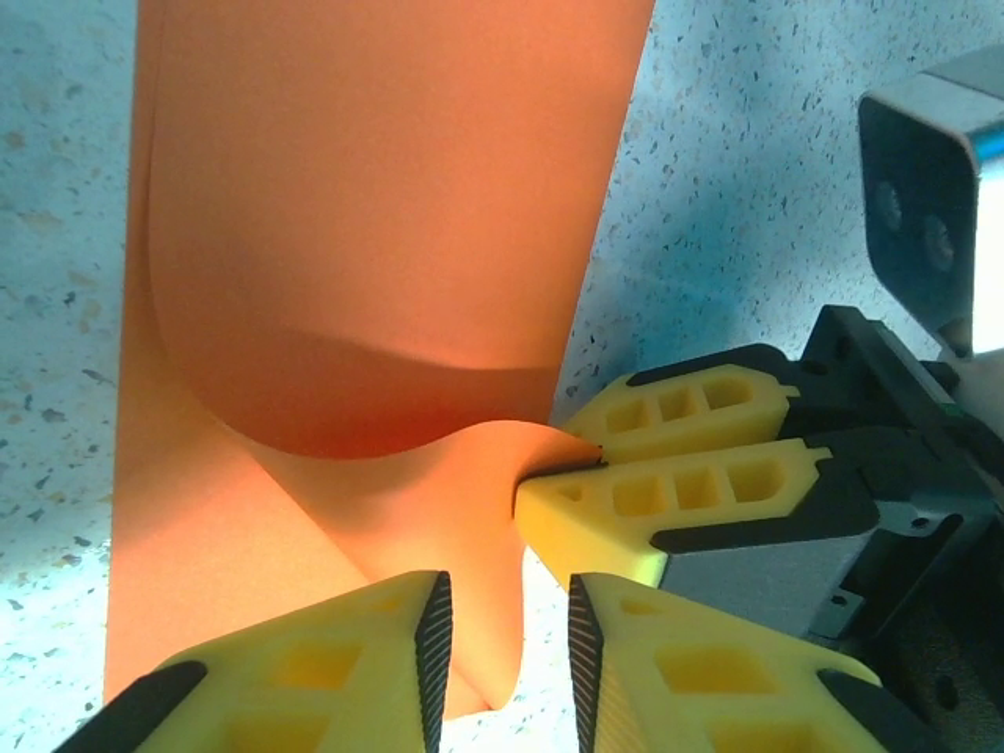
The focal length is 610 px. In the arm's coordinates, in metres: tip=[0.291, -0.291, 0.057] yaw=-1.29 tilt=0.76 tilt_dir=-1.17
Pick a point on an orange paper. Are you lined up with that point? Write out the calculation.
Orange paper: pixel (367, 189)
Going straight down, the gripper lands at: (366, 488)
Error right in the picture ≈ 0.008 m
Error up in the picture ≈ 0.057 m
Picture right, in the arm's axes = (cos(yaw), sin(yaw)) = (cos(-1.29), sin(-1.29)) = (0.277, -0.961)
Picture up, in the arm's axes = (-sin(yaw), cos(yaw)) = (0.961, 0.277)
Move = error right * picture right + error up * picture up = 0.008 * (0.277, -0.961) + 0.057 * (0.961, 0.277) = (0.057, 0.008) m
Target = tip + move = (0.291, -0.291) + (0.057, 0.008) = (0.348, -0.283) m
Distance to move = sqrt(0.057^2 + 0.008^2) = 0.058 m
Lined up (within 0.02 m)? 0.058 >= 0.02, so no
